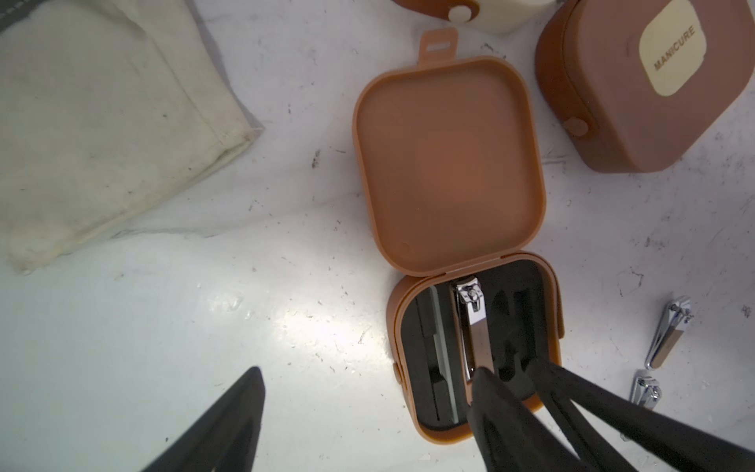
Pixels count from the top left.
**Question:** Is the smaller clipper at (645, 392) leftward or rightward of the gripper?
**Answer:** Right.

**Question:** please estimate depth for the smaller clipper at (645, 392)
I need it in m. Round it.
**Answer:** 0.21 m.

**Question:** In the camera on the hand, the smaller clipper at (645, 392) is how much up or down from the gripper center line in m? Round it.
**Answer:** Down by 0.11 m.

